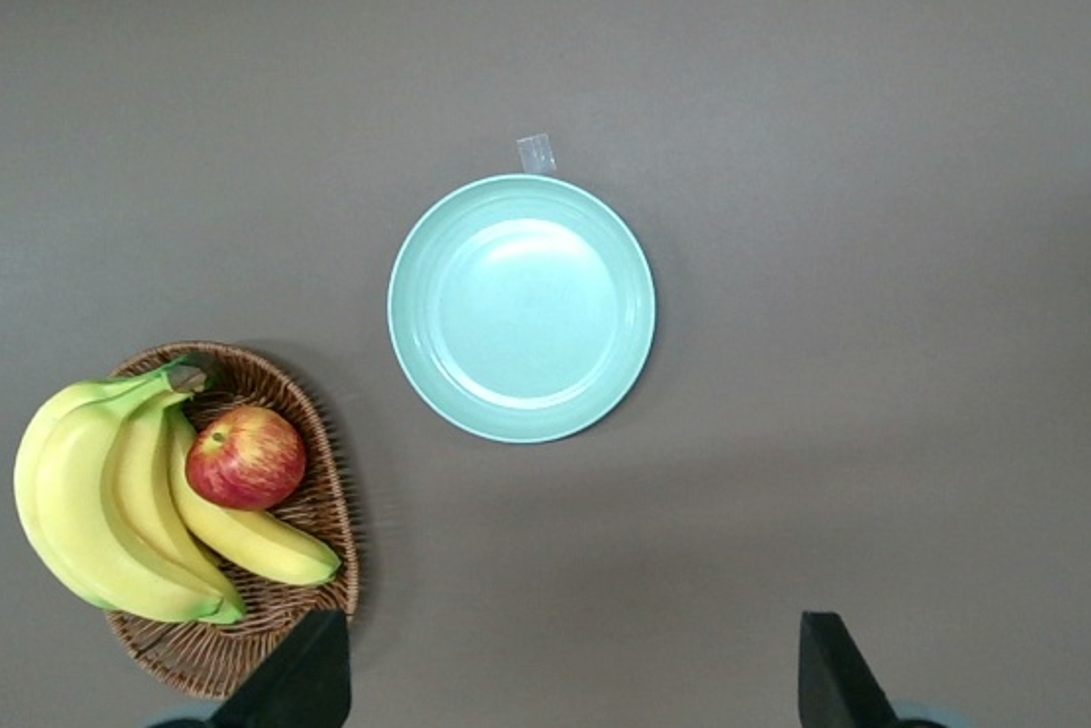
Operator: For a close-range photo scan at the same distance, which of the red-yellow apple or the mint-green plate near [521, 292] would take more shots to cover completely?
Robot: the mint-green plate
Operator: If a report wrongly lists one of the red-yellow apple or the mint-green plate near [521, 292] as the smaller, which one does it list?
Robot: the mint-green plate
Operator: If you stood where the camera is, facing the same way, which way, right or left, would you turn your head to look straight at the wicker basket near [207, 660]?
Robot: left
